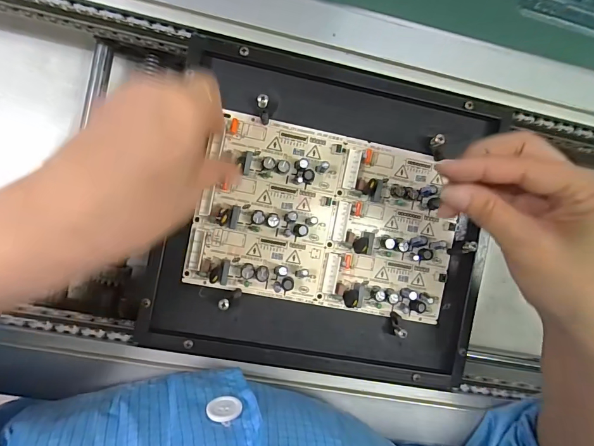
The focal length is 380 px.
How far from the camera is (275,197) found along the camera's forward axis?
30.0cm

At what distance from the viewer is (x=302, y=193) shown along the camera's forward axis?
0.301 metres

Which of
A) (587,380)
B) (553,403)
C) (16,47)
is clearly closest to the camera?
(587,380)

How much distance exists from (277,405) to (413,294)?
13.5 cm

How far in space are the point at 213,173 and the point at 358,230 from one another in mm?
132

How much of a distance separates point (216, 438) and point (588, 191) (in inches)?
9.13

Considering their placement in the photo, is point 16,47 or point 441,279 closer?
point 441,279

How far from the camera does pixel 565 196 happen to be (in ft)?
0.670

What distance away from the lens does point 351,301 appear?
294 mm

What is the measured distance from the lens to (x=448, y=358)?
1.029 feet

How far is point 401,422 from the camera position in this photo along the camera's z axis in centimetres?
31.3

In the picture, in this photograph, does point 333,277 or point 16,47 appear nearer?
point 333,277

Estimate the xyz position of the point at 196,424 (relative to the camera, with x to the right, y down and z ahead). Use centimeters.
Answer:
(-5.4, 10.8, 20.4)

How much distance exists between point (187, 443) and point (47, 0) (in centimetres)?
31.5

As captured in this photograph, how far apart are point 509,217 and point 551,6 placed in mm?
215

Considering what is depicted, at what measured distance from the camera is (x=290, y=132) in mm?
298

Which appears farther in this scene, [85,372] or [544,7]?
[544,7]

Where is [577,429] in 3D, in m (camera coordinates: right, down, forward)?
(0.183, 0.135, 0.249)

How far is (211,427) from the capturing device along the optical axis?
0.203 meters

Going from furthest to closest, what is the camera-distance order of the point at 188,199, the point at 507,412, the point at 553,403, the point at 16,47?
the point at 16,47
the point at 507,412
the point at 553,403
the point at 188,199

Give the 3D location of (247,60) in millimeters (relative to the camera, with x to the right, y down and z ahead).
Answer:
(-37, -122, 285)

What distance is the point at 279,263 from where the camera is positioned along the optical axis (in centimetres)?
30.0

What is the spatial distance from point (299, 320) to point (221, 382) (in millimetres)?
83
